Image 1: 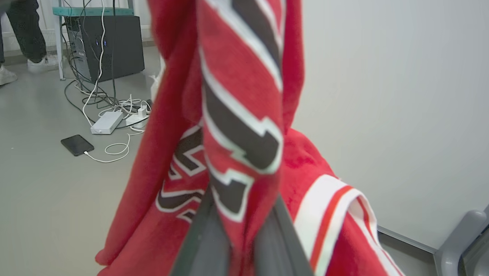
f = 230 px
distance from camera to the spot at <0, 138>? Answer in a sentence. The spot at <0, 138> lies at roughly 99.6 cm from the camera.
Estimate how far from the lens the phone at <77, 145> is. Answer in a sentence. Measured from the camera, the phone at <77, 145> is 99.2 cm away.
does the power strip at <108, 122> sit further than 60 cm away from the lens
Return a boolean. True
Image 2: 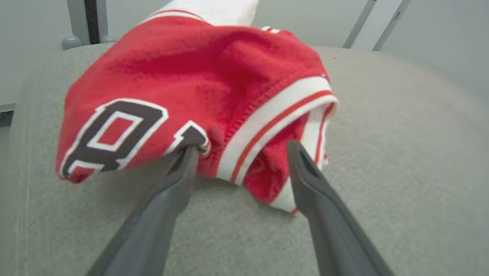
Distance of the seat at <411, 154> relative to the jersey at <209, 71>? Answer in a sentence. The segment joining the jersey at <209, 71> and the seat at <411, 154> has a length of 21.8 cm.
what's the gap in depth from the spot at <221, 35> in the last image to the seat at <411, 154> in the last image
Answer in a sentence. Along the optical axis, the seat at <411, 154> in the last image is offset behind the spot at <221, 35> in the last image by 11.2 cm.
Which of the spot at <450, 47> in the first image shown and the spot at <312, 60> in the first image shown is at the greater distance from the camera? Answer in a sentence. Of the pair the spot at <450, 47> in the first image shown and the spot at <312, 60> in the first image shown, the one farther out is the spot at <312, 60> in the first image shown.
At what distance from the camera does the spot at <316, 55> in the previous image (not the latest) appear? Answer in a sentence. Judging by eye, the spot at <316, 55> in the previous image (not the latest) is 55.9 cm from the camera.
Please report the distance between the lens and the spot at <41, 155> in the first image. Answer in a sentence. The depth of the spot at <41, 155> in the first image is 91.7 cm.
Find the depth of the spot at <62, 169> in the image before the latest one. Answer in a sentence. Along the camera's viewing axis, the spot at <62, 169> in the image before the latest one is 85.4 cm out.
